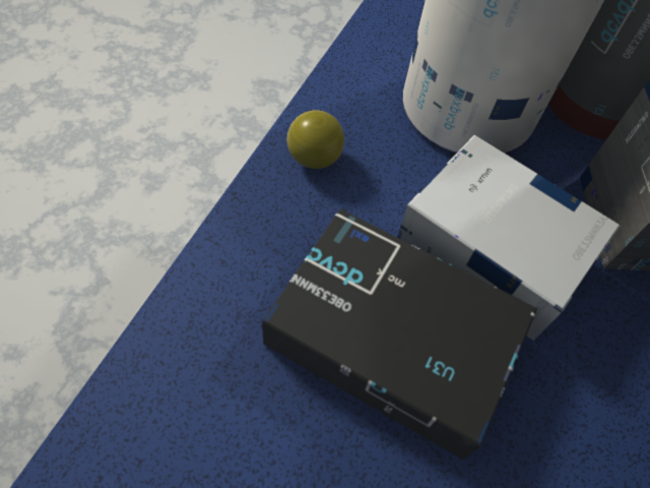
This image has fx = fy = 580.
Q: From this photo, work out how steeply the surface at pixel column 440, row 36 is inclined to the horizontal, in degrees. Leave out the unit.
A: 90
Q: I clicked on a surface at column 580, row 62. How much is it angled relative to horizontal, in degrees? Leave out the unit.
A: 90
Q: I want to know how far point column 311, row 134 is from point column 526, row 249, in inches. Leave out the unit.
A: 4
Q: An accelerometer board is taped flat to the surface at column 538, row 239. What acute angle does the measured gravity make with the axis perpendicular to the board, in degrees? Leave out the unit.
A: 0
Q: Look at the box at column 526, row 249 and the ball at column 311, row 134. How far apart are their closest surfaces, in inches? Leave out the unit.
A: 2
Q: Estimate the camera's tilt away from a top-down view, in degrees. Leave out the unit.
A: 31
